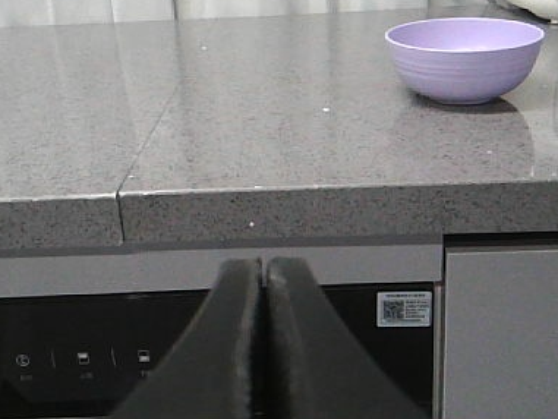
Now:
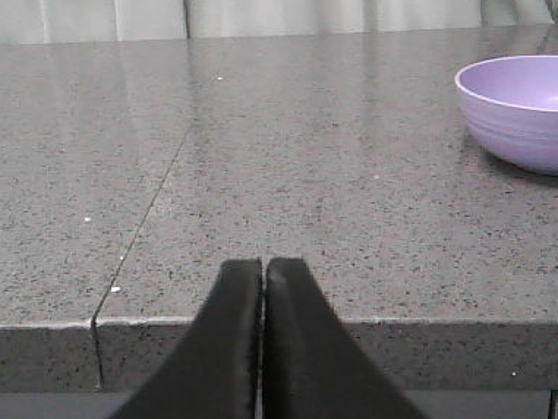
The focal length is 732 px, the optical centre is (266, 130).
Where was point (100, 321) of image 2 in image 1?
[122, 193]
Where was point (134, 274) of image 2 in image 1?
[144, 168]
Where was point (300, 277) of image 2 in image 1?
moved
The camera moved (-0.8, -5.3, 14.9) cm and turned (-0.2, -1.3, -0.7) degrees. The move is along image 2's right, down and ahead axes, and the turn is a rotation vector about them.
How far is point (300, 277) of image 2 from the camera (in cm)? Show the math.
Match in image 1: it moved, so can't triangulate
Depth by eye ≈ 10.9 cm
